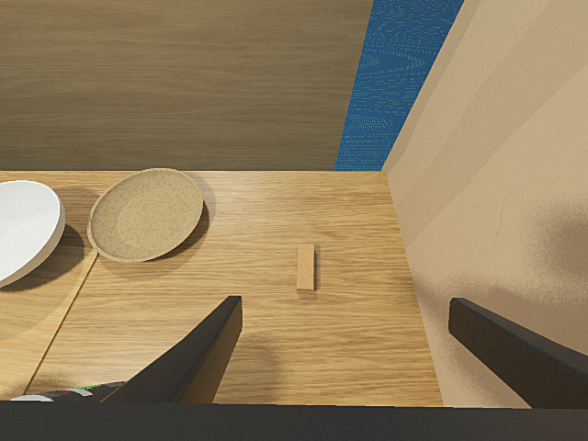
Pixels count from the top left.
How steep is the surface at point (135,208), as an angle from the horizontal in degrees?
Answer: 0°
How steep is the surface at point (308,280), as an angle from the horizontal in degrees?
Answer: 1°
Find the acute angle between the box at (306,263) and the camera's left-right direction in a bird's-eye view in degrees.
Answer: 87°
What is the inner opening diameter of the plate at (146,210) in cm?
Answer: 12.8 cm
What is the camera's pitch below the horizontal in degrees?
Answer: 61°
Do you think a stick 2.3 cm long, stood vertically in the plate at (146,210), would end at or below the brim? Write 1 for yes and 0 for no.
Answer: 0
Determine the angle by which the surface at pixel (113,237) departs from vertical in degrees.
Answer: 62°
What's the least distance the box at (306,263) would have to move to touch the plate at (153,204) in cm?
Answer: 12.4 cm
